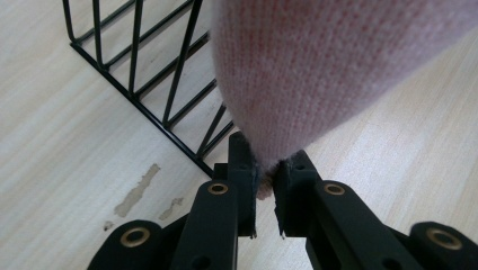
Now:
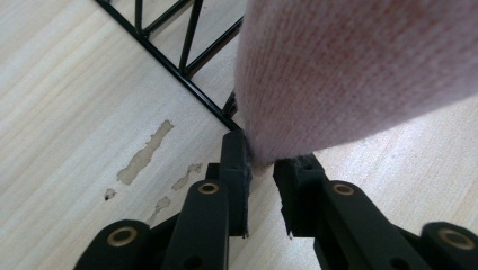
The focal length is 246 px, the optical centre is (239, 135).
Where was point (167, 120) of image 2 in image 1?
[155, 164]
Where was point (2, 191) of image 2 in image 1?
[18, 227]
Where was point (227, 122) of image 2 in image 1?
[200, 164]
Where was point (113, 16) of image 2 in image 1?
[111, 82]
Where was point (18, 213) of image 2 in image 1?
[31, 245]
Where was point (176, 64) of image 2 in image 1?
[160, 119]
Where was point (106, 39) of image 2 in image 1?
[106, 101]
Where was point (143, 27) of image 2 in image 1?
[135, 90]
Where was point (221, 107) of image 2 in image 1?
[195, 152]
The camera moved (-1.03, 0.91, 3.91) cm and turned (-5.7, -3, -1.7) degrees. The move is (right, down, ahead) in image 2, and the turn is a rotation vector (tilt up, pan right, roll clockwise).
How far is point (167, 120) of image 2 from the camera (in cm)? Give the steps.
Match in image 1: (155, 164)
Lens distortion: small
With the camera's turn undone = (155, 164) rotated by (5.7, 3, 1.7) degrees = (169, 137)
Shift in y = 137 − 120 = 17 px
Pixels from centre = 137 − 135 = 2 px
Depth = (focal length × move down − pixels from centre × move ahead) / shift = (246 × 0.91 − 2 × 3.91) / 17 = (223.86 − 7.82) / 17 = 216.04 / 17 = 12.7 cm
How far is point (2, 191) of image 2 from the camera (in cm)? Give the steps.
Match in image 1: (18, 227)
Lens distortion: small
With the camera's turn undone = (18, 227) rotated by (5.7, 3, 1.7) degrees = (44, 191)
Shift in x = 44 − 2 = 42 px
Pixels from centre = 44 − 239 = -195 px
Depth = (focal length × move right − pixels from centre × move ahead) / shift = (246 × (-1.03) − (-195) × 3.91) / 42 = (-253.38 − (-762.45)) / 42 = 509.07 / 42 = 12.1 cm
